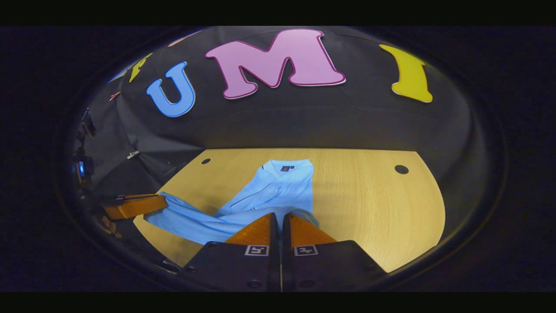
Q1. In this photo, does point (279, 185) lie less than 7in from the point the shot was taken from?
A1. No

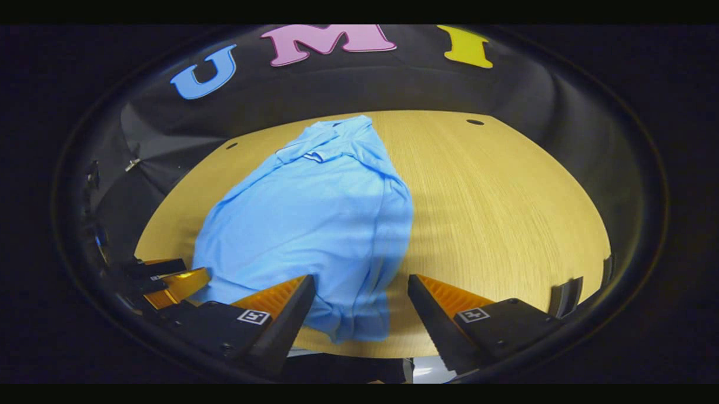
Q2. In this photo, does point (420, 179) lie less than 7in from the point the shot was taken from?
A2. No

